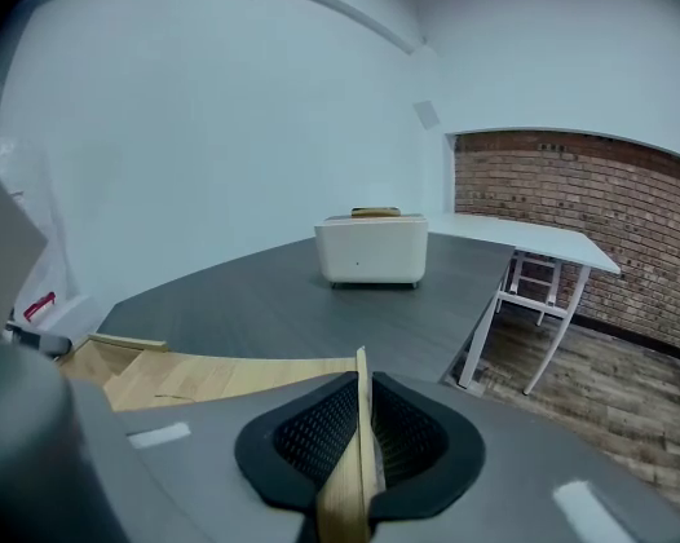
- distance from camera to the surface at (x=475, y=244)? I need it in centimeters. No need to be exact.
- The camera is 58cm from the surface at (x=475, y=244).
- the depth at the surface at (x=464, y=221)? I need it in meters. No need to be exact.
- 1.01m or so.
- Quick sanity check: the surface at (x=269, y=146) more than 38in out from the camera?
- no
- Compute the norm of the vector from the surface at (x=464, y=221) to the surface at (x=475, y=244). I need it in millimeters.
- roughly 559mm
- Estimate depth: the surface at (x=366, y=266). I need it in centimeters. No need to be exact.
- Looks like 35cm.
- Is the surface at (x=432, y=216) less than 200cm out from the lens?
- yes
